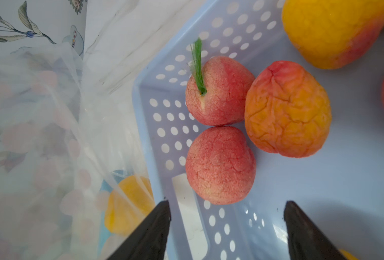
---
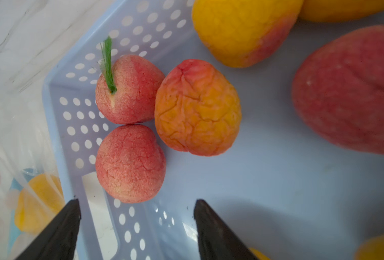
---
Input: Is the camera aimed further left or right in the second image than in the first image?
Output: Right.
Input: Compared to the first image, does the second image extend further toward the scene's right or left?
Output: Right.
